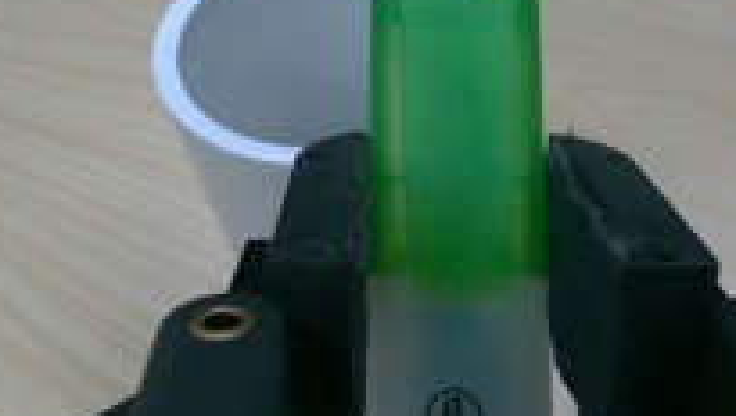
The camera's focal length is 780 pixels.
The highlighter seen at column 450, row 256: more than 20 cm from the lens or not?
no

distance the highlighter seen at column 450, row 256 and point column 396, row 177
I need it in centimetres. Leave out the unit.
1.1

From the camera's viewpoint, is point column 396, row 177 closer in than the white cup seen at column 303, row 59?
yes

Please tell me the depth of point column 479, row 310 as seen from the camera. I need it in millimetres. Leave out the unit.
90

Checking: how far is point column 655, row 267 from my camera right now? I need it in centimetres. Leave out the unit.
7.1

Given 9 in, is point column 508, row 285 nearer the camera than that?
yes

